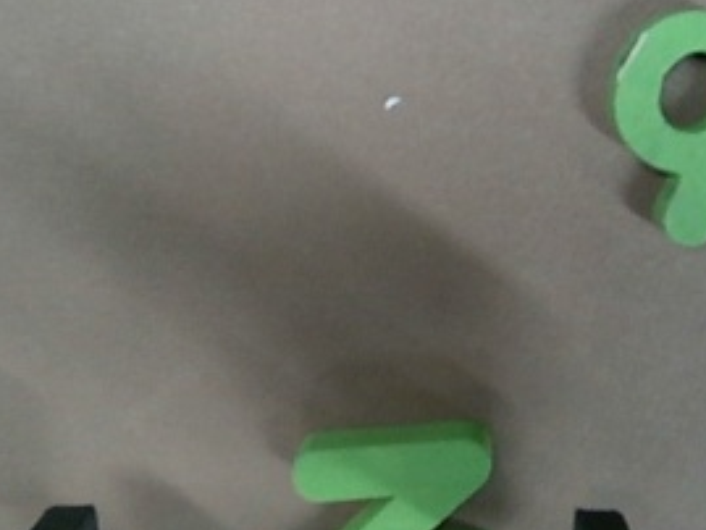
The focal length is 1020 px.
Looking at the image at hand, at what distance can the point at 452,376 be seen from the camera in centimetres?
16.5

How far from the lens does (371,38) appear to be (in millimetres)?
151

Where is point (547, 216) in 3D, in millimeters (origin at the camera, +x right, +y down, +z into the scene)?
(30, -8, 157)

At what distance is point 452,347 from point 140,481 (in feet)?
0.187

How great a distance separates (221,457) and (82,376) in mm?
26

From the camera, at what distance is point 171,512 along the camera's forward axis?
0.175m

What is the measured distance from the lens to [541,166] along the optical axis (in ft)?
0.508

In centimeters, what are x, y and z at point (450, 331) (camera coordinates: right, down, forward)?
(1.6, 1.0, 16.3)

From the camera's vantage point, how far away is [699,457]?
167 mm

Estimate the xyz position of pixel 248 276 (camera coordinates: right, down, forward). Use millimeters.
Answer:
(-16, 2, 162)

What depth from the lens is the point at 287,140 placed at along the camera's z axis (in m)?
0.156

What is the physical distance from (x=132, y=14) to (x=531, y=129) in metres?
0.063

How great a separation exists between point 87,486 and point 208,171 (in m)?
0.058

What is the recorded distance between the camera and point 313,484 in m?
0.165

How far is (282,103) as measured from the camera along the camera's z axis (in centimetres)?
15.4

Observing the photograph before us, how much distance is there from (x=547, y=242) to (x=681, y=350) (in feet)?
0.093

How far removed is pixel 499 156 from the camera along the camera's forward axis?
0.155m

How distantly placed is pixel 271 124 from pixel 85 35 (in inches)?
1.22
